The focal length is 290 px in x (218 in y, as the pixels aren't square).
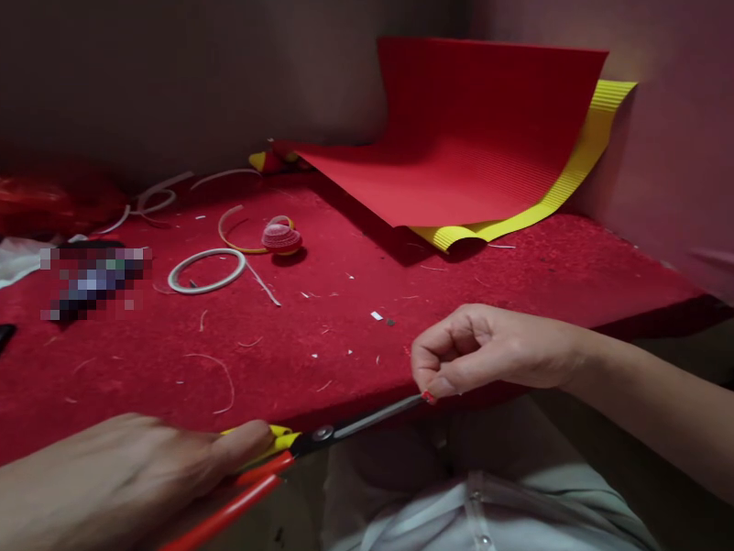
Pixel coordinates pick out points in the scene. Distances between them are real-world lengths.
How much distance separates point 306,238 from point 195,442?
0.993ft

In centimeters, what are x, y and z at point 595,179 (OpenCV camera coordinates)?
(24.4, -13.6, 29.5)

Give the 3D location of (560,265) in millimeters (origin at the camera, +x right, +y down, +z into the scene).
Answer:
(199, -13, 279)

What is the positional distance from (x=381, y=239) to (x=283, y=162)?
11.94 inches

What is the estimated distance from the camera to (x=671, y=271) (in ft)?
0.81

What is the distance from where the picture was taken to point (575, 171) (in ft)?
1.00

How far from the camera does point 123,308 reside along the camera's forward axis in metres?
0.35

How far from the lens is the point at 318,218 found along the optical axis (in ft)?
1.36

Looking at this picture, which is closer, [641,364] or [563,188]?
[641,364]

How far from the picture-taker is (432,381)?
15.6cm

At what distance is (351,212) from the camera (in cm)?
41.1

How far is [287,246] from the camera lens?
34.1 centimetres

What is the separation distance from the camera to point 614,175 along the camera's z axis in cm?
27.9

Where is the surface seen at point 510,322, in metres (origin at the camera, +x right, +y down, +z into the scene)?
(0.082, 0.036, 0.155)

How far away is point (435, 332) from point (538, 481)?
1.225 feet

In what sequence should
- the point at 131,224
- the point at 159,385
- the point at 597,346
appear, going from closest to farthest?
the point at 597,346, the point at 159,385, the point at 131,224

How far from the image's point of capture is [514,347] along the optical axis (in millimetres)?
137

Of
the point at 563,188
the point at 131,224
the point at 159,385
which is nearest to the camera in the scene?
the point at 159,385

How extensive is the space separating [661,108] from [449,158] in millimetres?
254

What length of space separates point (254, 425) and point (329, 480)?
39.1 centimetres

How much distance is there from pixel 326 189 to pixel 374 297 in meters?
0.27

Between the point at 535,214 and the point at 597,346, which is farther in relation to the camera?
the point at 535,214
